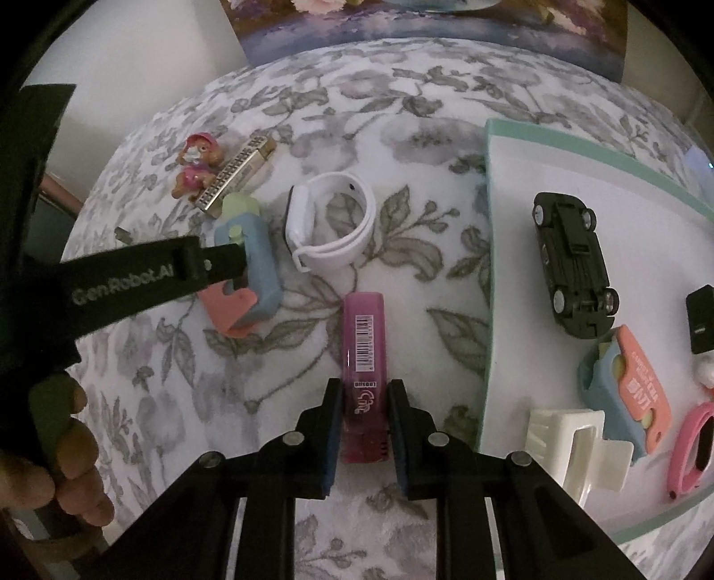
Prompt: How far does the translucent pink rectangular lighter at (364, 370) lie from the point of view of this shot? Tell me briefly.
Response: About 12.0 cm from the camera.

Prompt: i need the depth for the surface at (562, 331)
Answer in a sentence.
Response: It's about 11.1 cm away.

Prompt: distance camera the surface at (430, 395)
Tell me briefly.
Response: Around 12.2 cm.

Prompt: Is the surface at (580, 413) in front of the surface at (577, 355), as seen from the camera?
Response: Yes.

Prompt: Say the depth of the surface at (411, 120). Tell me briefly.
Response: Close to 16.8 cm.

